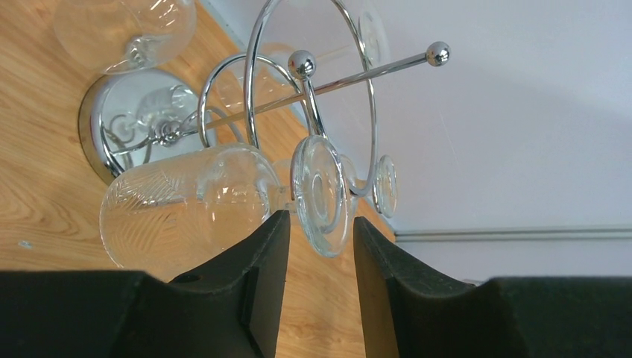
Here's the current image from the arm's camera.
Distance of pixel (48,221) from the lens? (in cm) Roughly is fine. 26 cm
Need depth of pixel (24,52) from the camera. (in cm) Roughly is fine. 26 cm
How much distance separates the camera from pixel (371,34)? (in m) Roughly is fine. 0.29 m
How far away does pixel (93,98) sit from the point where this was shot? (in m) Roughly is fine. 0.30 m
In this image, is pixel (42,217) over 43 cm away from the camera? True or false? False
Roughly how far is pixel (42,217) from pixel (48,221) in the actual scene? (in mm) 6 mm
